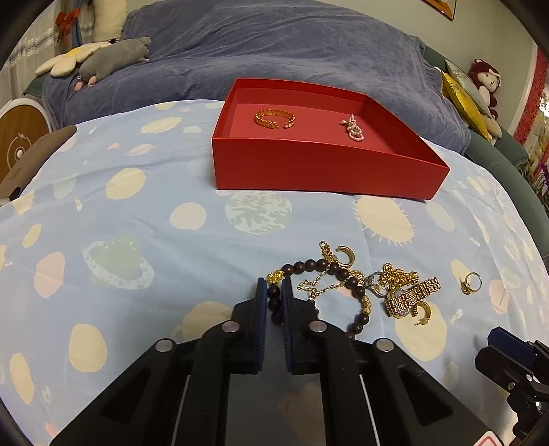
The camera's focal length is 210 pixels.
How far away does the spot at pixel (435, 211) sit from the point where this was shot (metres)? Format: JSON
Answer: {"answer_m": 0.208}
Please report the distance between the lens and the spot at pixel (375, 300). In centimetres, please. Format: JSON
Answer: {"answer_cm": 12.9}
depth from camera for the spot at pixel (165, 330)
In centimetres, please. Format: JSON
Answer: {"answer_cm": 10.1}
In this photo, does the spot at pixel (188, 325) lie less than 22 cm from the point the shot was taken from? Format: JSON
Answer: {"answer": true}
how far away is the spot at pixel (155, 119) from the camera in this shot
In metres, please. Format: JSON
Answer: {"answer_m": 0.276}
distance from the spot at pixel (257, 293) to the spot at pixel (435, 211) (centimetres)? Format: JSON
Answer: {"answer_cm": 23.4}
